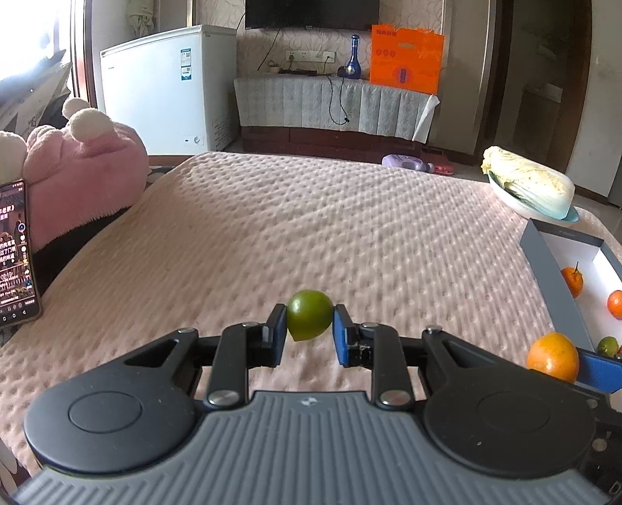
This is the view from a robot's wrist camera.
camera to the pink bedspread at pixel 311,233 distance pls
0.334 m.
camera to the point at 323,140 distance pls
1.723 m.
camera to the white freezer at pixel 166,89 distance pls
1.416 m.
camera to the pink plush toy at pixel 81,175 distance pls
0.264 m.
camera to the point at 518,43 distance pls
2.059 m.
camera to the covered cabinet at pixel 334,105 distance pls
1.584 m.
